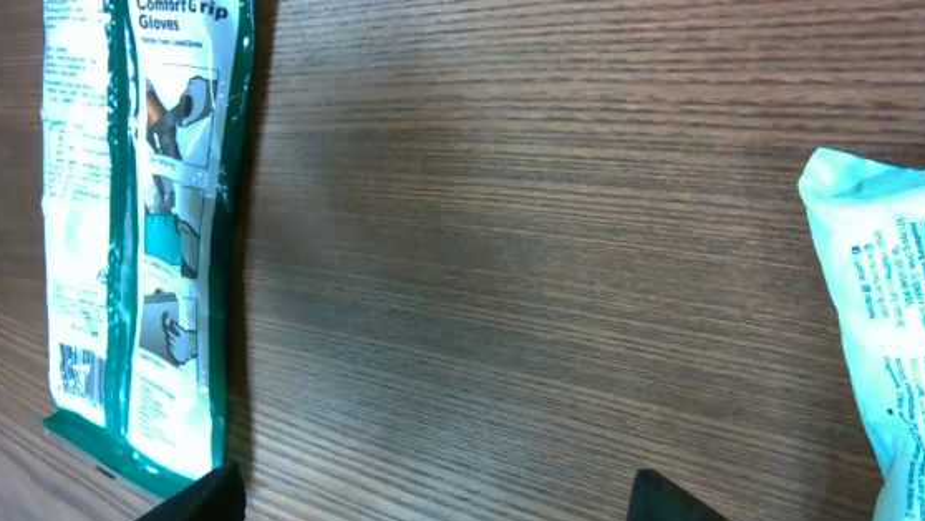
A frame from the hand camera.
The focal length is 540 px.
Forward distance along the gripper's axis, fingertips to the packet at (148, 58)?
17.5 cm
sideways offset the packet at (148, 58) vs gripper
12.3 cm to the left
